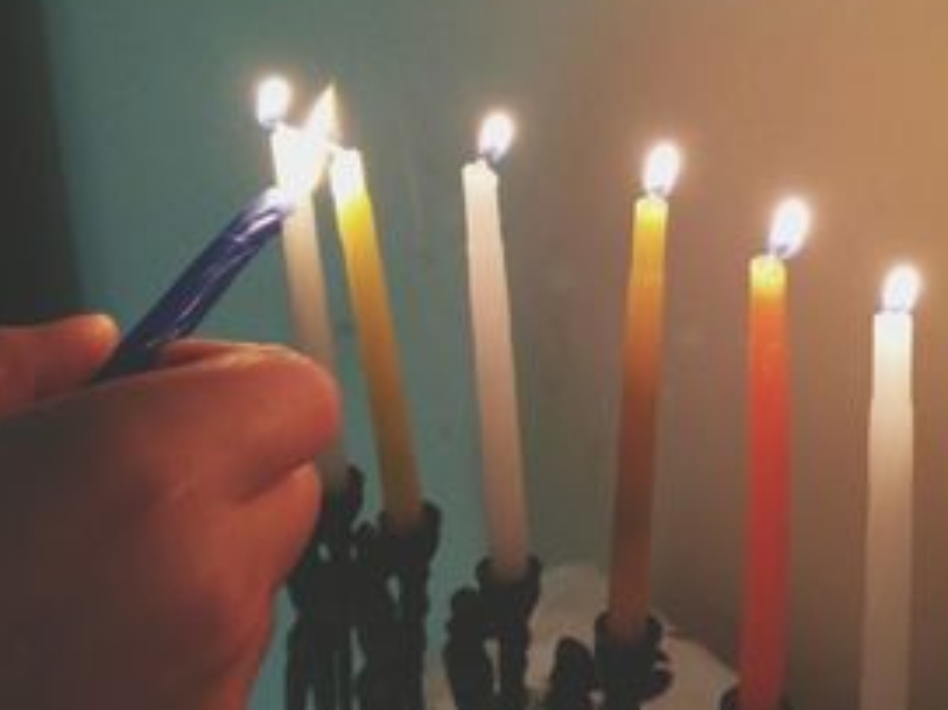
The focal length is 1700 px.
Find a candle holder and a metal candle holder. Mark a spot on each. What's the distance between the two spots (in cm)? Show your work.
Candle holder: at (393, 610), depth ≈ 35.0 cm
Metal candle holder: at (484, 631), depth ≈ 33.3 cm
Offset in the image plane ≈ 2.0 cm
Depth offset = 35.0 - 33.3 = 1.7 cm
Straight-line distance = √(offset in the image plane² + depth offset²) = √(2.0² + 1.7²) = 2.6 cm
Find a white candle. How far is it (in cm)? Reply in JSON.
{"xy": [494, 355], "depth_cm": 32.6}
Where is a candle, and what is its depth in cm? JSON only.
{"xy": [641, 400], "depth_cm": 30.7}
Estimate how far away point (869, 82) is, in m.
0.359
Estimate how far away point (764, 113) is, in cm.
37.8
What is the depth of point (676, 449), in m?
0.419
